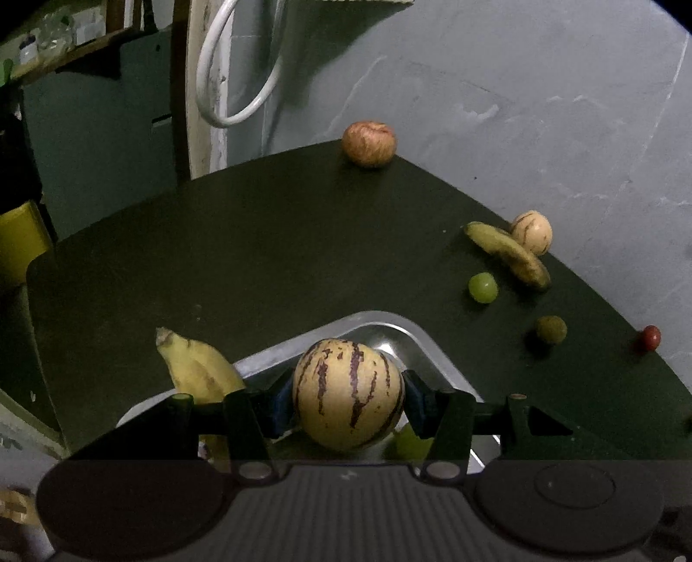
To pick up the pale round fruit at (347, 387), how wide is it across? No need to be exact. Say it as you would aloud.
forty-seven millimetres

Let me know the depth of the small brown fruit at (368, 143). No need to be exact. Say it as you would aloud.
three hundred forty-four millimetres

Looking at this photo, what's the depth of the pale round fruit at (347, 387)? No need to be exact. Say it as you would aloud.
one hundred twenty-two millimetres

